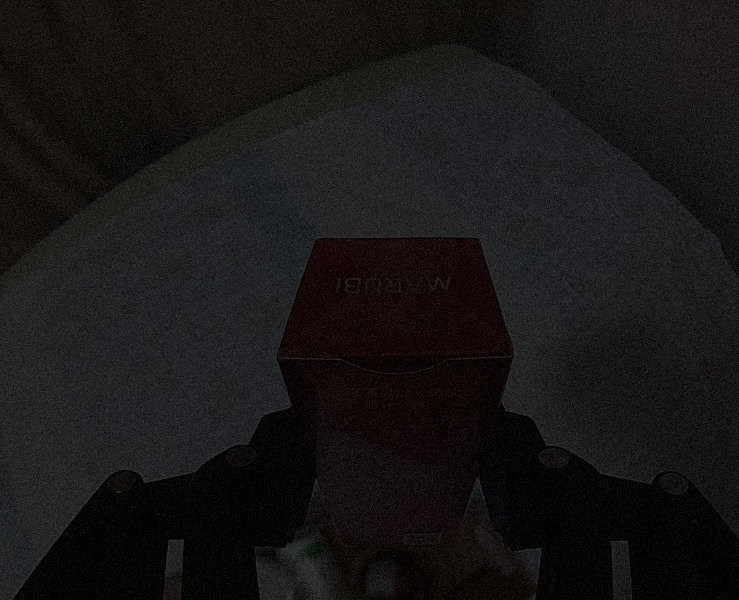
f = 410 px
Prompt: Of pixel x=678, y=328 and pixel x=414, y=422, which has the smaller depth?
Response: pixel x=414, y=422

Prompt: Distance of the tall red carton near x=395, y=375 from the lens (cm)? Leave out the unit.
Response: 7.5

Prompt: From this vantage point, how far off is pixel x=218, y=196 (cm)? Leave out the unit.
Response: 52.4

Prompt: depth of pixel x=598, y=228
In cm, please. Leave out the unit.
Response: 47.7

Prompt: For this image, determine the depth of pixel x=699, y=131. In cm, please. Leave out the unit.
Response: 50.3

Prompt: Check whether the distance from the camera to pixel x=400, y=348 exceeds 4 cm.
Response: Yes

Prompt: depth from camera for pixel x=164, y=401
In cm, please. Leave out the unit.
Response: 40.3

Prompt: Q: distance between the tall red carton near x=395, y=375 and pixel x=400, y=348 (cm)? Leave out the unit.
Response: 0.6

